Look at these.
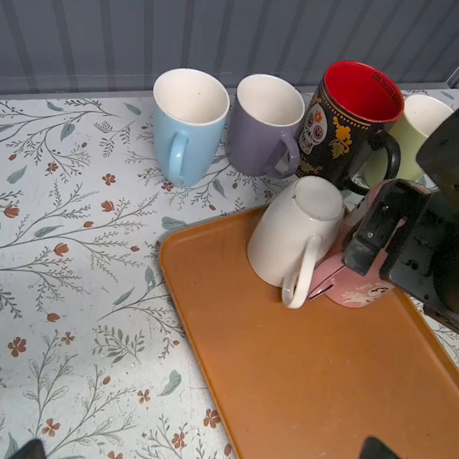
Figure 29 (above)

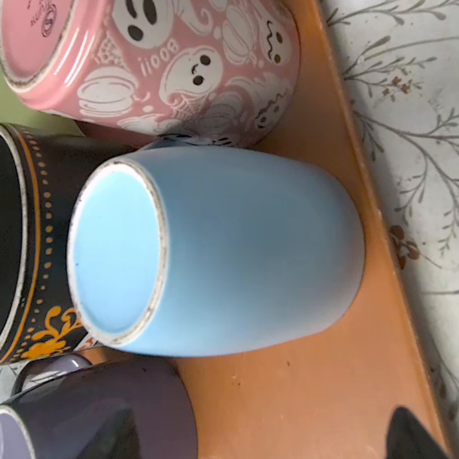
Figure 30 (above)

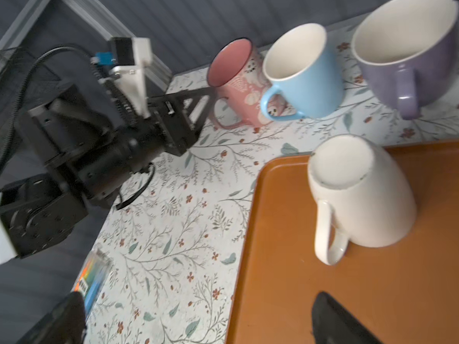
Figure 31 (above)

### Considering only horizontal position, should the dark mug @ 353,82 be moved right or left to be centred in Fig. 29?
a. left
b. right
a. left

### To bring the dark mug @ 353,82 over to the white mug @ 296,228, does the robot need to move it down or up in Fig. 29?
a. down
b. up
a. down

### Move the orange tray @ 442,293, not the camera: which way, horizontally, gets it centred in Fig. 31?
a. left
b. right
a. left

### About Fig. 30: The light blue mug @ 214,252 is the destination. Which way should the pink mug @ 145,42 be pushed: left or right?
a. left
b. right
b. right

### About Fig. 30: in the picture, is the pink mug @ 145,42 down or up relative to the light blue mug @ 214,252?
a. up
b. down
a. up

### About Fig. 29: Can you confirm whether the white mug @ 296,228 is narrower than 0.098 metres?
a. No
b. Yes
b. Yes

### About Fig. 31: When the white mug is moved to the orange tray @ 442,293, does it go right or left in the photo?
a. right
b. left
a. right

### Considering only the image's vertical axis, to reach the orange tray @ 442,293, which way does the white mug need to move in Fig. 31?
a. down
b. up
a. down

